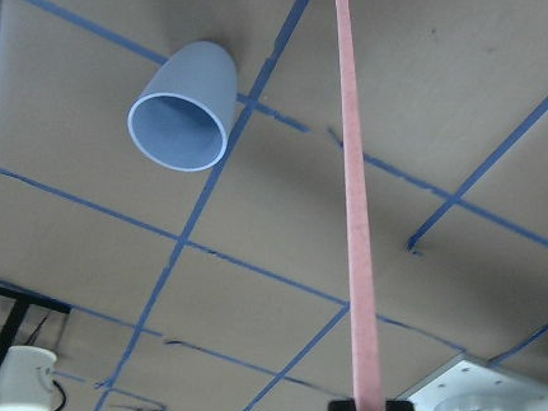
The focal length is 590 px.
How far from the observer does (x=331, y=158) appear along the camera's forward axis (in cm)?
61.1

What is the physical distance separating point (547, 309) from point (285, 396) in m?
0.471

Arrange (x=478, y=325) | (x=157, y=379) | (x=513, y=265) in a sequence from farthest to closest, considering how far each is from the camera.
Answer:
1. (x=157, y=379)
2. (x=478, y=325)
3. (x=513, y=265)

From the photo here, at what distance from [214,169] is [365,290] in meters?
0.486

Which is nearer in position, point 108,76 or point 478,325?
point 108,76

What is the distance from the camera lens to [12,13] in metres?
0.553

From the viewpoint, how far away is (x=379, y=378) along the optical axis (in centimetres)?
15.5

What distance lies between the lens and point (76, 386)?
42.88 inches

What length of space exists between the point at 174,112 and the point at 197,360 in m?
0.530

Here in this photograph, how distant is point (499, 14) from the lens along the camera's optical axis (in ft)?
1.551

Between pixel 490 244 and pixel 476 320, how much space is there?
0.153 m

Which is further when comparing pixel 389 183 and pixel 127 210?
pixel 127 210

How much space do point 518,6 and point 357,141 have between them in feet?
1.064

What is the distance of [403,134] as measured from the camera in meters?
0.573

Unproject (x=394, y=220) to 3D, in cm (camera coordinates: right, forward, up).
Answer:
(13.6, 65.9, -1.7)

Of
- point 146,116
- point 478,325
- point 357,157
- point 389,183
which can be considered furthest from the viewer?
point 478,325

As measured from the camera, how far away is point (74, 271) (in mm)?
830

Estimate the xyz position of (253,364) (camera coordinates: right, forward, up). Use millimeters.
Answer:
(-32, 940, -253)

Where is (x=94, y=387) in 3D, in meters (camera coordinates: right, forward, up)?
(-0.320, 1.084, -0.327)

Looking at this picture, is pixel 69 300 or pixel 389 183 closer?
pixel 389 183

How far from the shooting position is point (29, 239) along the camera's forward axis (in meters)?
0.792

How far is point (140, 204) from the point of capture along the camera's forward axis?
2.327ft

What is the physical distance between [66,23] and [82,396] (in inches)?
30.86
